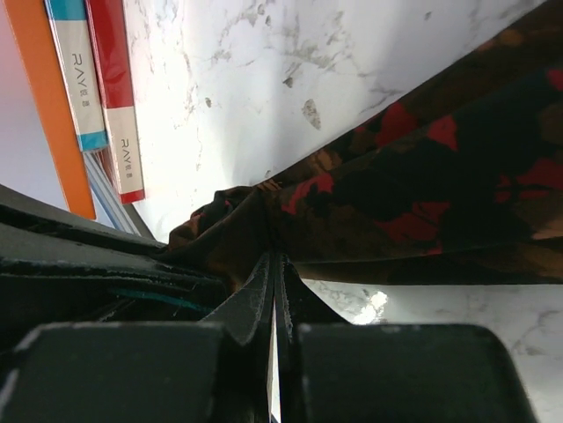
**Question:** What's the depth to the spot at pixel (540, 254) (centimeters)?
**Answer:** 7.1 cm

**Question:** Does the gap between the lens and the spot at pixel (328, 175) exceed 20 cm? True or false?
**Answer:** False

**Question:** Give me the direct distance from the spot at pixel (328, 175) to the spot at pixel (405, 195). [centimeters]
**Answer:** 2.7 cm

